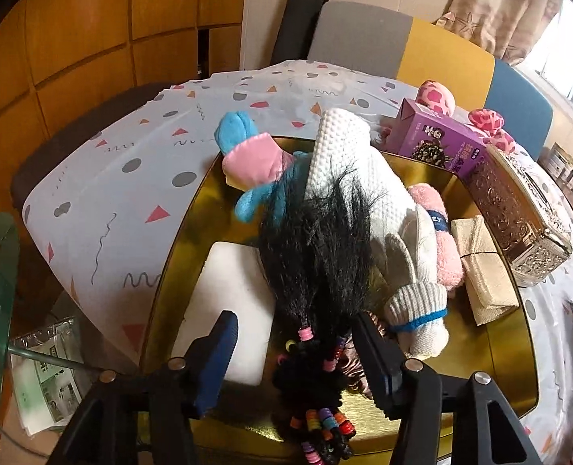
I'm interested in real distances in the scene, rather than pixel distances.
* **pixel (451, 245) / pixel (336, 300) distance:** 14.8cm
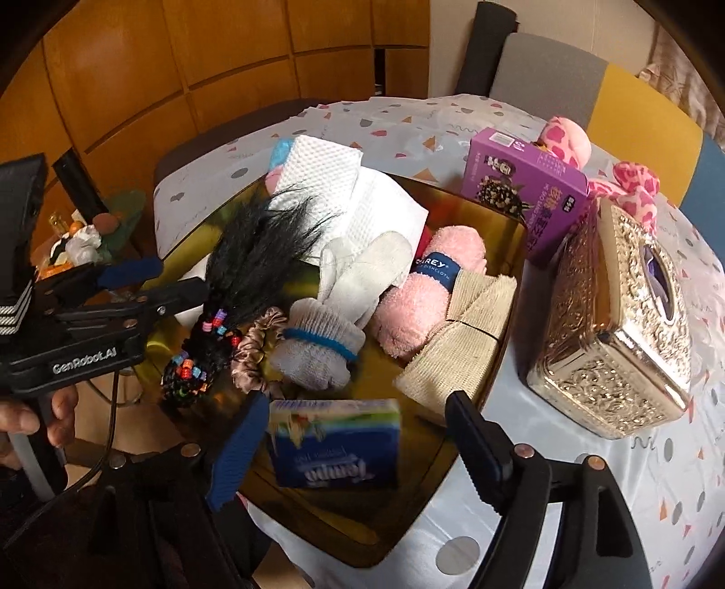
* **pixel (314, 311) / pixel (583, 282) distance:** 18.4cm
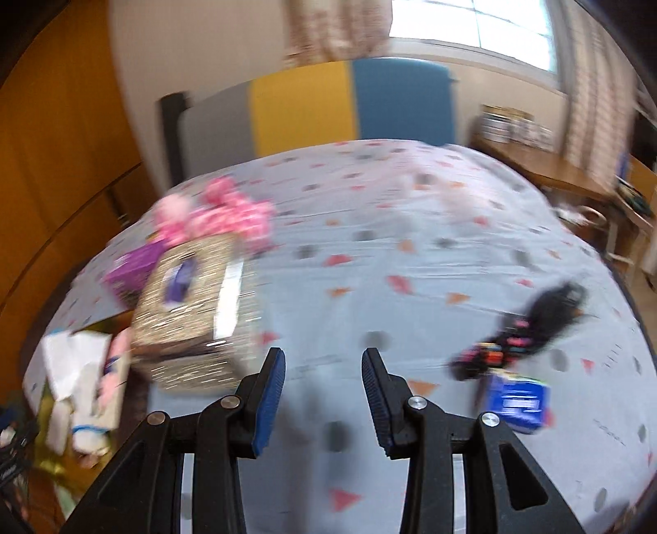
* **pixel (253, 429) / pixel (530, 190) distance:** 76.8cm
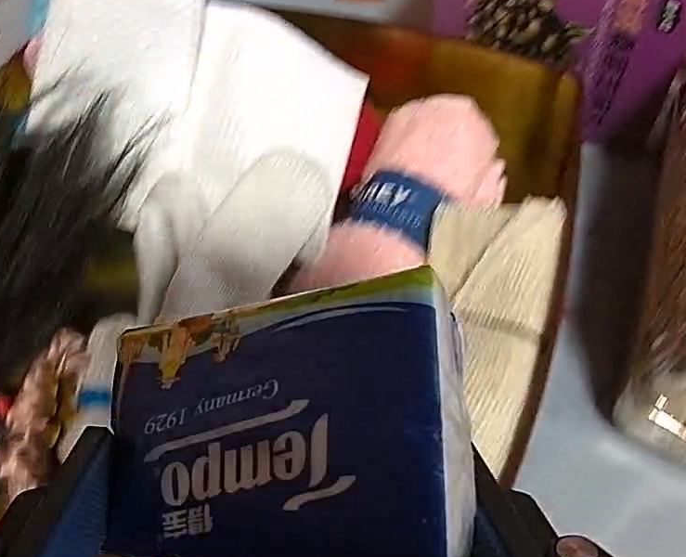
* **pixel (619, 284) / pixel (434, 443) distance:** 17.3cm
